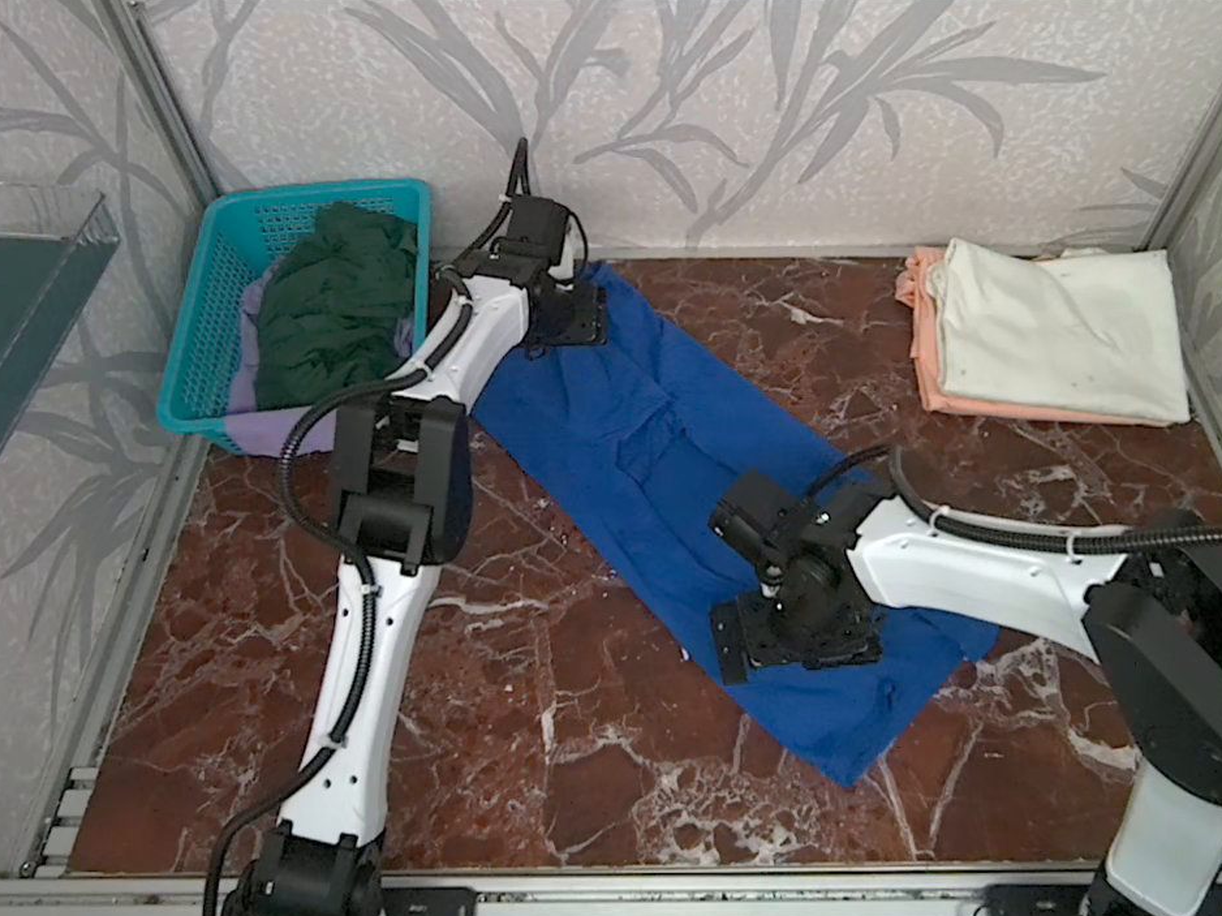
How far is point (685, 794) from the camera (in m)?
0.825
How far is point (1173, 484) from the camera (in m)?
1.028
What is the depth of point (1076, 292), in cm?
114.5
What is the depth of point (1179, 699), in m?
0.466
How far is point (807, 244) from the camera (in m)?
1.288
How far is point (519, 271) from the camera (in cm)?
87.7
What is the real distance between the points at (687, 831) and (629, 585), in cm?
22.4
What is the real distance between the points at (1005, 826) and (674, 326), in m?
0.619
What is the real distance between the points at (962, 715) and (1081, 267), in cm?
57.1
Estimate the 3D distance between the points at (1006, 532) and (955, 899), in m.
0.417
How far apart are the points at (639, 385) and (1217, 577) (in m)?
0.681
